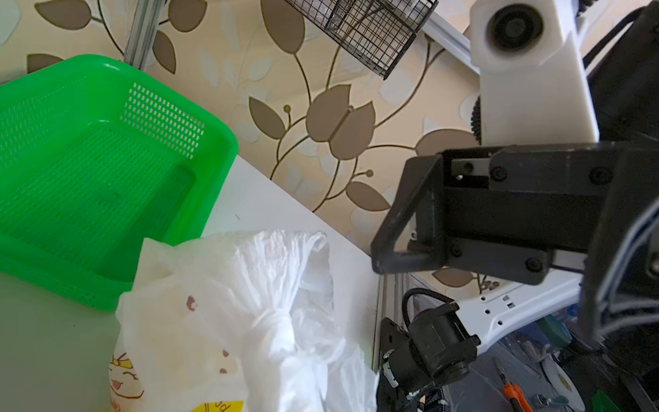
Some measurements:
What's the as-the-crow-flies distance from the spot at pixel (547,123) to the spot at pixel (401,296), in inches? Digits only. 22.6
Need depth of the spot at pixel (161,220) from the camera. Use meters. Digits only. 0.450
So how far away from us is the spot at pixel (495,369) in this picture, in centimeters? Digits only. 72.3
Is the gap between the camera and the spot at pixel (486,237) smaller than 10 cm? No
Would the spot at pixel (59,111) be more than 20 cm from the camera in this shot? Yes
